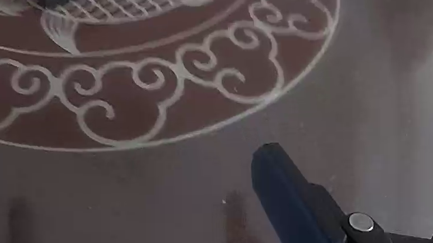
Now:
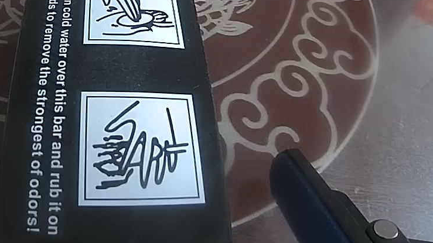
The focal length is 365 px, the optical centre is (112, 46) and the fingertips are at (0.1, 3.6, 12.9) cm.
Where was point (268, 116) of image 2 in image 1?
[217, 60]
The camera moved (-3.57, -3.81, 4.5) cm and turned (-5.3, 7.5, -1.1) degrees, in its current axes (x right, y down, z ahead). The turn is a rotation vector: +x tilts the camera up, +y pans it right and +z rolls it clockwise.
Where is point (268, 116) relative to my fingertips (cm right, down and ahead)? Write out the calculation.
Match in image 1: (217, 60)
Lens distortion: too large to triangulate
Depth: about 14.2 cm
Right of the camera: about 6.6 cm
Down from the camera: about 3.0 cm
From the fingertips = (right, down, depth) - fingertips = (6.6, 3.0, 14.2) - (0.1, 3.6, 12.9) = (6.5, -0.6, 1.3) cm
Between the fingers? no
